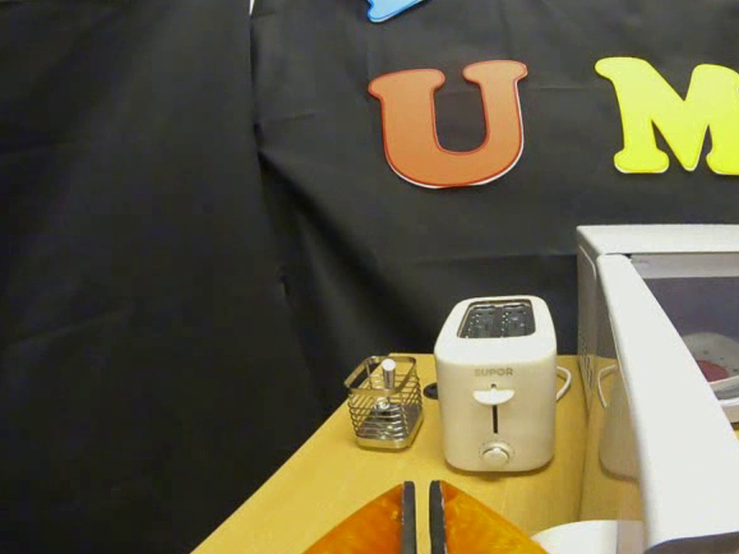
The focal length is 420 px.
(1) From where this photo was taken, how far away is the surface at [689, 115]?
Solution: 54.8 cm
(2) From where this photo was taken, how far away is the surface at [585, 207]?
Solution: 64.8 cm
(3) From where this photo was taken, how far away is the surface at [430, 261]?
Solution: 74.3 cm
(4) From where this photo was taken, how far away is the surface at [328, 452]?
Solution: 46.1 cm
